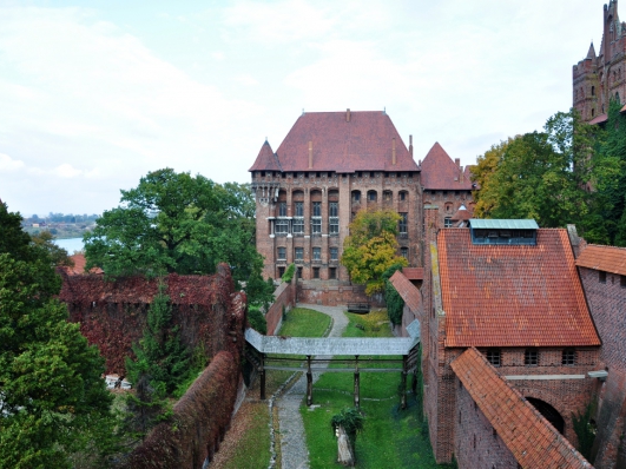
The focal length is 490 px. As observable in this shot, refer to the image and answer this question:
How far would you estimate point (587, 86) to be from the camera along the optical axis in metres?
36.5

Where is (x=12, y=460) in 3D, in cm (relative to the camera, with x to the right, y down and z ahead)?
(-551, 414, 914)

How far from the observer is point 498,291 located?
18.0 meters

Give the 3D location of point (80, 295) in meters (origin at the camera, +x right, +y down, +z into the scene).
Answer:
(-11.36, 2.97, 24.34)

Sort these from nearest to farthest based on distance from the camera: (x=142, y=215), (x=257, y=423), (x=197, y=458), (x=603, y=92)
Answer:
1. (x=197, y=458)
2. (x=257, y=423)
3. (x=142, y=215)
4. (x=603, y=92)

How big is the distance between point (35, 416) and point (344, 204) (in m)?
43.7

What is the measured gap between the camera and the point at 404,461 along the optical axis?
17.7 m

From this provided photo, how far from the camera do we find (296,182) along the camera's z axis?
52.6m

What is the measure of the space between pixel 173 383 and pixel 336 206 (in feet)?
113

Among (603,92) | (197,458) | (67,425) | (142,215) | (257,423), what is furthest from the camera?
(603,92)

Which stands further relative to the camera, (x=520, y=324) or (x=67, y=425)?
(x=520, y=324)

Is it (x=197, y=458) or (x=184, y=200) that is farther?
(x=184, y=200)

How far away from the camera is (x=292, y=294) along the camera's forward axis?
46.7m

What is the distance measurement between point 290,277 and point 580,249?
1225 inches

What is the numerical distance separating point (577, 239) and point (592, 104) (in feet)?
74.2

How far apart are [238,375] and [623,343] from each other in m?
15.6

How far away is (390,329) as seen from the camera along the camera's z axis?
1449 inches

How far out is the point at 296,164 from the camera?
172 feet

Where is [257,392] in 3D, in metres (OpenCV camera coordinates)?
(-2.78, 7.98, 24.87)

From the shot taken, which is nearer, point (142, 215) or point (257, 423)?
point (257, 423)

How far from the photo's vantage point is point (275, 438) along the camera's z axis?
19734 millimetres

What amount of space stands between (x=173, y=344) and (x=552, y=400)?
1557cm

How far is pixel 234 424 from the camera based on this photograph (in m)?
20.9
